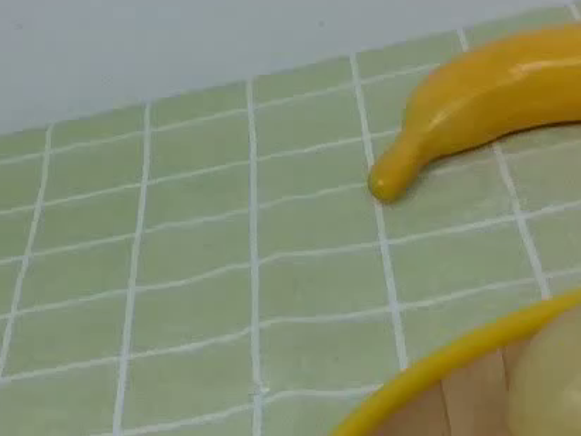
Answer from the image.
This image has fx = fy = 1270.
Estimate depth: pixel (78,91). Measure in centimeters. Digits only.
57.4
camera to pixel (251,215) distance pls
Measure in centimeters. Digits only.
48.0
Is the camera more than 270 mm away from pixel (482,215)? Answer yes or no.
Yes.
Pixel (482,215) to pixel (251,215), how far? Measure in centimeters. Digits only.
8.6
